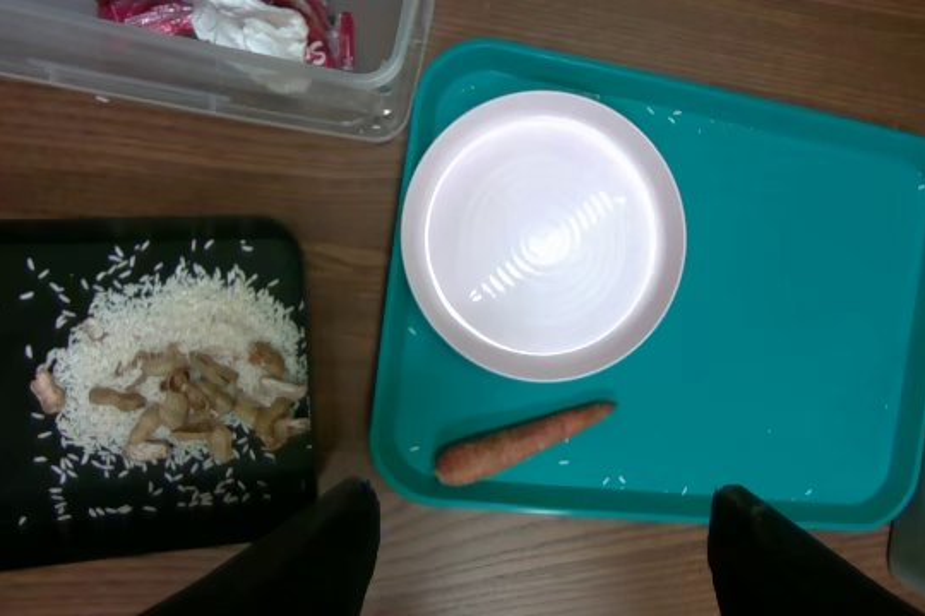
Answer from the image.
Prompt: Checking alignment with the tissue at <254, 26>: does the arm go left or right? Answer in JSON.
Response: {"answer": "left"}

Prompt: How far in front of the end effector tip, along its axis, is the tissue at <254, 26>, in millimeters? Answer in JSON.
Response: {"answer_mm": 266}

